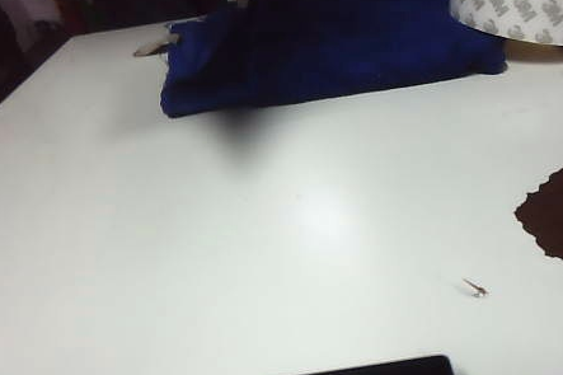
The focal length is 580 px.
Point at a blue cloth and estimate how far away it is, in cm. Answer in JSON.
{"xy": [299, 46], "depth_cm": 36.1}
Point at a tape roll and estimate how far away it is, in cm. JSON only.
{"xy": [539, 4], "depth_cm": 31.2}
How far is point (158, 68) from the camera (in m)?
0.40
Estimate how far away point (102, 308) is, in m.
0.21
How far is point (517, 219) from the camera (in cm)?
22.4
